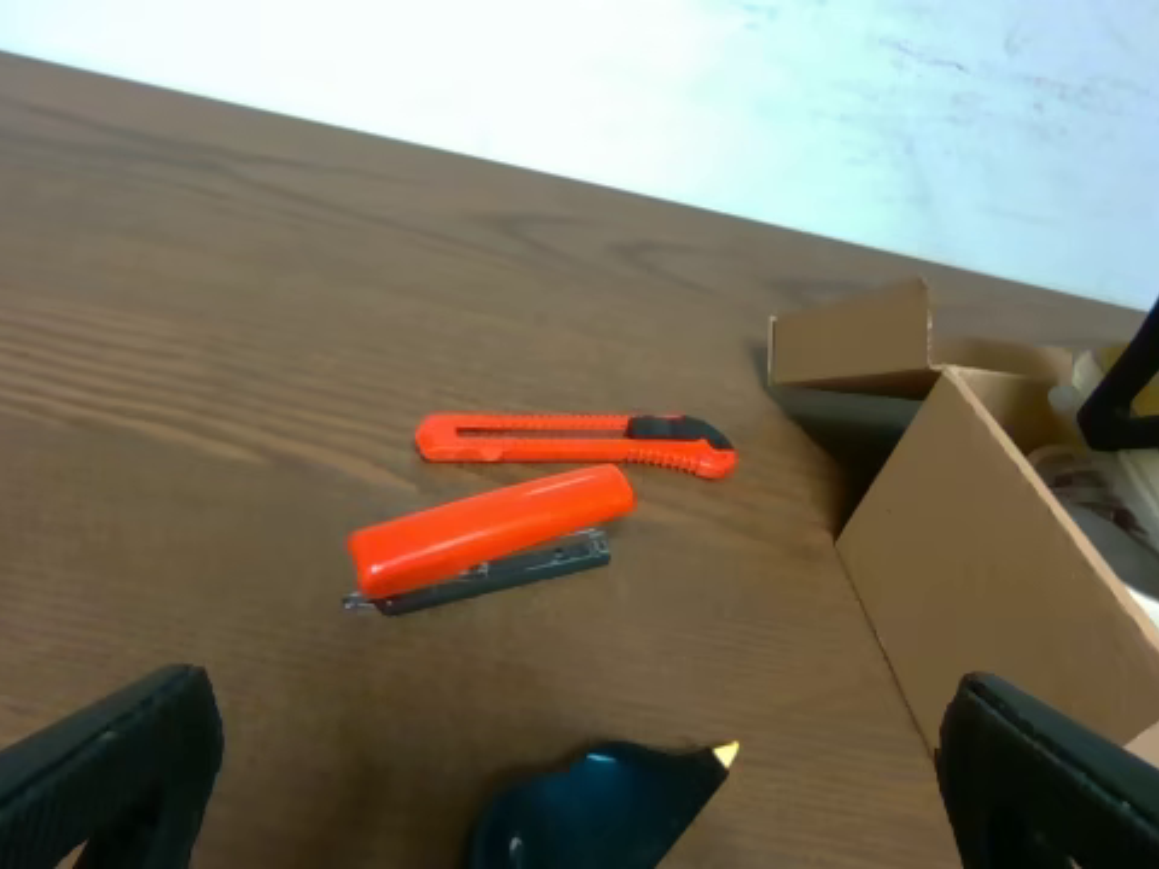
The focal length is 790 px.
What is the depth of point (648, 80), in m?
0.549
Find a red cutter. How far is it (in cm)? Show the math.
Pixel: (674, 442)
Edge pixels: (419, 430), (732, 448)
Apparent size = √((732 - 419)² + (448 - 430)²) = 314 px
Actual size ≈ 14.5 cm
Distance = focal length · actual size / apparent size = 790 · 14.5 / 314 = 36.5 cm
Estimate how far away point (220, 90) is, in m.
0.564
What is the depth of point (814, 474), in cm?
38.8
